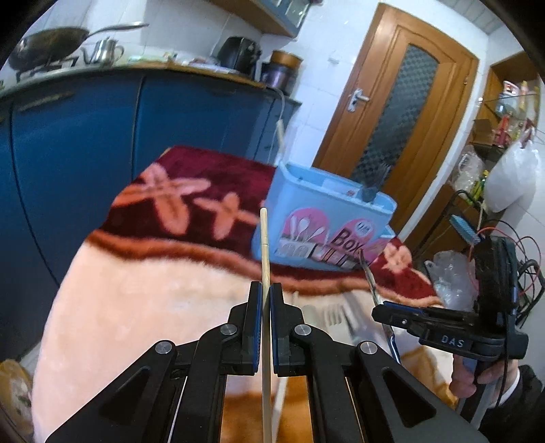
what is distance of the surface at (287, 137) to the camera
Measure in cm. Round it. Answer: 151
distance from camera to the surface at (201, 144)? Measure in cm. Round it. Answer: 78
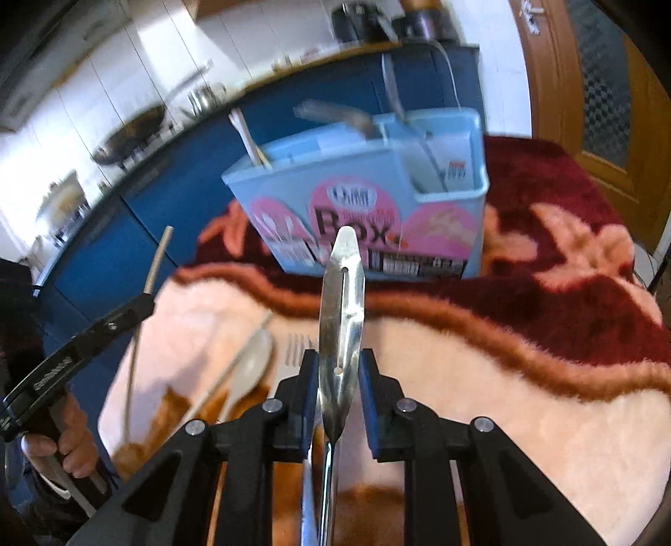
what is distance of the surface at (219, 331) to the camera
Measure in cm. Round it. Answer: 22
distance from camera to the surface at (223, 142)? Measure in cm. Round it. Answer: 56
